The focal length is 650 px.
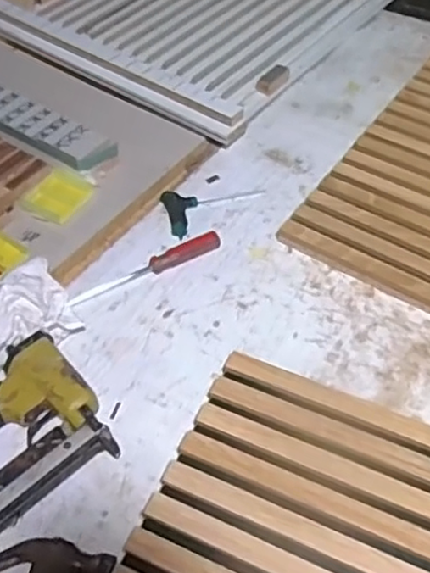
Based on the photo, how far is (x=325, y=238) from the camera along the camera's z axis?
73.2 centimetres

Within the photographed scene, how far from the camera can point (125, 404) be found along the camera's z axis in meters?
0.644

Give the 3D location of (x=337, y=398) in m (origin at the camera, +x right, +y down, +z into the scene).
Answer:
(0.115, 0.105, 0.609)

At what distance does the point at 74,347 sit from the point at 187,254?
16.3 cm

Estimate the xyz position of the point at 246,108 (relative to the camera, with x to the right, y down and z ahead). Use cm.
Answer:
(4.4, -24.9, 90.1)

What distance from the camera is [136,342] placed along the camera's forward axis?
2.262 ft

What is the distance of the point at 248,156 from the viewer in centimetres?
85.7

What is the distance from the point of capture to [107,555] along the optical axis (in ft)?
1.778

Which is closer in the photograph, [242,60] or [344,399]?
[344,399]

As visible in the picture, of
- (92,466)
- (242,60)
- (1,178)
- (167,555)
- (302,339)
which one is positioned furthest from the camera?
(242,60)

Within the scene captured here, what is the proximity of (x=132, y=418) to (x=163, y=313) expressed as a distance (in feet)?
0.405

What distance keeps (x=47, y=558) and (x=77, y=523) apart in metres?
0.045

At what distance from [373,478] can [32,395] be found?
1.041 ft

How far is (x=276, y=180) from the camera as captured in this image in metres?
0.828

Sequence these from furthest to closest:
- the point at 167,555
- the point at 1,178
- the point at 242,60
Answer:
the point at 242,60 → the point at 1,178 → the point at 167,555

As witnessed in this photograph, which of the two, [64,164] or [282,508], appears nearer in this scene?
[282,508]

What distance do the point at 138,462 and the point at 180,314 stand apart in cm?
16.7

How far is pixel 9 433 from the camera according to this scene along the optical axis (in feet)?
2.067

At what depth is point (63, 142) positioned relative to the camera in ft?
2.666

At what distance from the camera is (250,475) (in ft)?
1.873

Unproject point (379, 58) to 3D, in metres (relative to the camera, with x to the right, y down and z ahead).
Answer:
(0.254, -0.354, 0.981)

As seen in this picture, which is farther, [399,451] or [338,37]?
[338,37]

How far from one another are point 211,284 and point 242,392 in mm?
149
